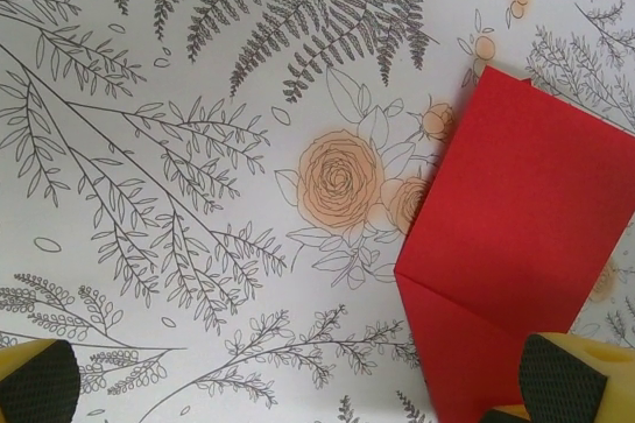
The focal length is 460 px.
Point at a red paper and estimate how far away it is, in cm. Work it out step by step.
Location: (538, 187)
Endpoints: (432, 401), (576, 110)
Span in pixels = sqrt((576 - 432)^2 + (401 - 110)^2) = 325 px
Actual span: about 14.7 cm
Depth = focal length * actual span / span in pixels = 460 * 14.7 / 325 = 20.8 cm
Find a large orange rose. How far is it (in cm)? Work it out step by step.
Location: (343, 175)
Endpoints: (312, 222), (362, 140)
Span in pixels = sqrt((362 - 312)^2 + (222 - 140)^2) = 96 px
Actual span: about 4.0 cm
Depth = focal length * actual span / span in pixels = 460 * 4.0 / 96 = 19.2 cm
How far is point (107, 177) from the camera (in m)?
0.147
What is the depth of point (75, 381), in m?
0.094
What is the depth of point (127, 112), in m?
0.148
